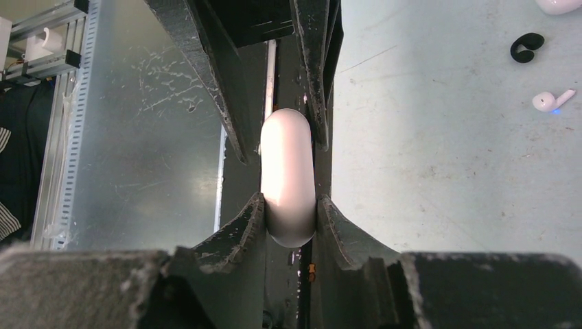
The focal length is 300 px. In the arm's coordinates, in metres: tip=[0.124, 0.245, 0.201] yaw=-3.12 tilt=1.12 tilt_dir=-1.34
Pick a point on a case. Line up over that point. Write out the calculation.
Case: pixel (288, 178)
Going straight down, the gripper lands at: (366, 211)
Gap right in the image ≈ 0.008 m (measured parallel to the ground, though from here the point appears left of the landing spot)
Gap up in the image ≈ 0.008 m
Image right, in the arm's axes = (cos(yaw), sin(yaw)) = (cos(-3.12), sin(-3.12)) = (-1.000, -0.022)
Image up, in the arm's axes = (-sin(yaw), cos(yaw)) = (0.022, -1.000)
Move = gap right × image right + gap up × image up = 0.008 × (-1.000, -0.022) + 0.008 × (0.022, -1.000) = (-0.008, -0.008) m
New position = tip + move = (0.124, 0.245) + (-0.008, -0.008) = (0.116, 0.237) m
Length of the move = √((-0.008)² + (-0.008)²) = 0.011 m
Lined up to begin with (within 0.02 m)? 0.011 < 0.02, so yes
